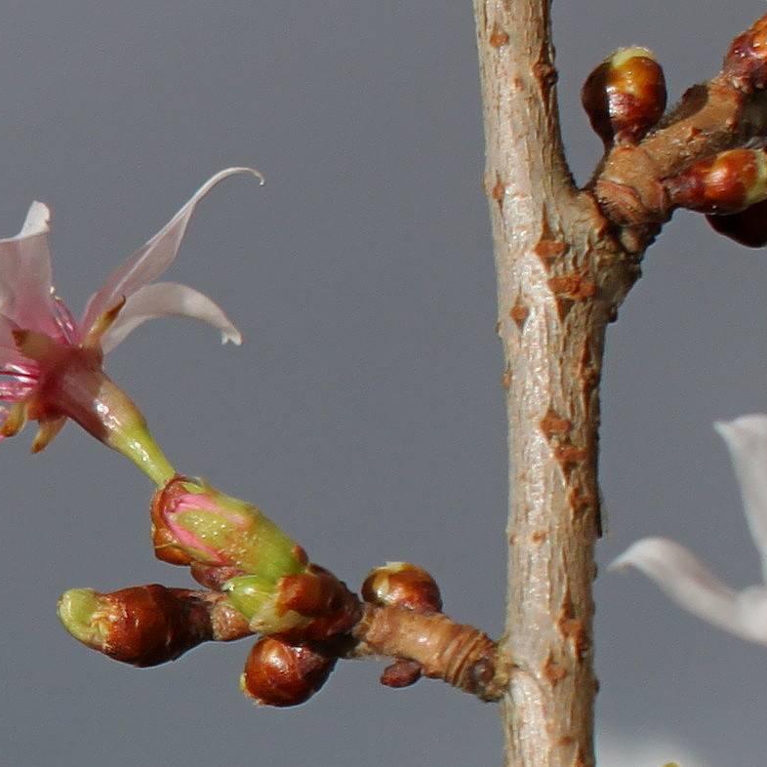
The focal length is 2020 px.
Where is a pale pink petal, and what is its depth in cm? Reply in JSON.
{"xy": [719, 596], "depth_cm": 10.5}
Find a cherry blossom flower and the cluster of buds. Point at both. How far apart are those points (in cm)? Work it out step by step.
Cherry blossom flower: at (60, 341), depth ≈ 13.9 cm
Cluster of buds: at (258, 585), depth ≈ 12.2 cm
Offset in the image plane ≈ 2.1 cm
Depth offset = 13.9 − 12.2 = 1.7 cm
Total distance = √(offset in the image plane² + depth offset²) = √(2.1² + 1.7²) = 2.7 cm
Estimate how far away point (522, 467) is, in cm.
12.1
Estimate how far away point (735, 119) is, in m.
0.129
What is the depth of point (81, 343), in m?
0.139
